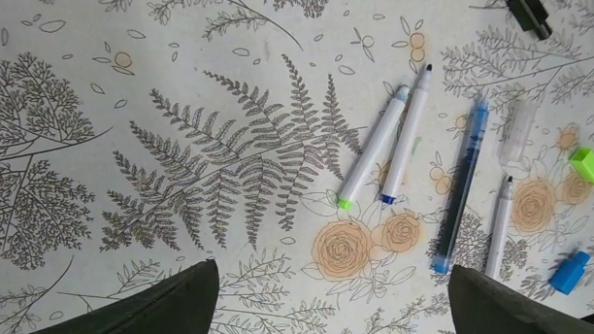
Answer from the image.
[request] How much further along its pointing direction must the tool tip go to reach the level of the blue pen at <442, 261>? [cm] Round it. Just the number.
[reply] 8
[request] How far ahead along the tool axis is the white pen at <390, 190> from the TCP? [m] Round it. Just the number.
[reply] 0.10
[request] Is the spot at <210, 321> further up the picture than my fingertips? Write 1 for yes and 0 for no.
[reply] 0
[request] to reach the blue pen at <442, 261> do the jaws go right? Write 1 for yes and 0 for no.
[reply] 1
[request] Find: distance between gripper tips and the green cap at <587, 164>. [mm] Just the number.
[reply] 241
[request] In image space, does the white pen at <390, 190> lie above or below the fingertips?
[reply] above
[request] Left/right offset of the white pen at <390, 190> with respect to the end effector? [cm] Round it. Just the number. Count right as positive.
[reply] +4
